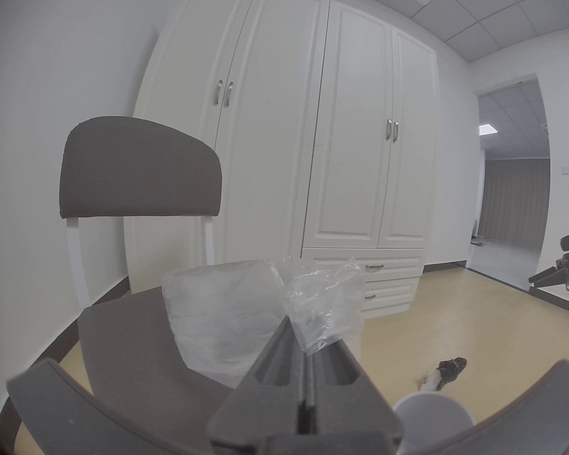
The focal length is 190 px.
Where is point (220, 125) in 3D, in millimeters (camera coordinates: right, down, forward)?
(-262, -397, 668)

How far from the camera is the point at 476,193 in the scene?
163.6cm

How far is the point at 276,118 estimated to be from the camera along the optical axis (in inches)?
27.27

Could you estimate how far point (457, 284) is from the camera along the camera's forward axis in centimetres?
134.7

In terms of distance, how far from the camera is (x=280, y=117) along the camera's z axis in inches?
27.33

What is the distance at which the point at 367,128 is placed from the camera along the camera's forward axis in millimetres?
751

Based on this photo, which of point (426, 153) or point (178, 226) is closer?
point (178, 226)

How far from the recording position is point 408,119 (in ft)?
2.518

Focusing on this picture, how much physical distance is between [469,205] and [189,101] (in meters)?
2.868

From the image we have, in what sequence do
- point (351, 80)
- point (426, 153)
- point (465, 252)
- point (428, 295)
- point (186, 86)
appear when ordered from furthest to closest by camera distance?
1. point (465, 252)
2. point (428, 295)
3. point (426, 153)
4. point (351, 80)
5. point (186, 86)

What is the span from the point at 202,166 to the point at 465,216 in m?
2.694

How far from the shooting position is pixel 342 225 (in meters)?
0.829

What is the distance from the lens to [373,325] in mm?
928

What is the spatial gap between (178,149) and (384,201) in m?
0.868

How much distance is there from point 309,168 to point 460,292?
173.2 centimetres

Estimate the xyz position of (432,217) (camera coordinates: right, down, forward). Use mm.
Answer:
(865, -53, 902)

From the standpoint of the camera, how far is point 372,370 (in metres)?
0.620

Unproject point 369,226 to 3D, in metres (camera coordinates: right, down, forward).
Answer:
(0.412, -0.001, 0.853)

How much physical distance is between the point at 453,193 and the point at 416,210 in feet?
4.473

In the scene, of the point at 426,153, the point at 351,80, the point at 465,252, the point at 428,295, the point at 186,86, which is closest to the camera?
the point at 186,86

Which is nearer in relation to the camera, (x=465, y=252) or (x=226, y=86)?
(x=226, y=86)

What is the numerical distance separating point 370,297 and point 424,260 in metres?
0.421

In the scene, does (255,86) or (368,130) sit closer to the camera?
(255,86)
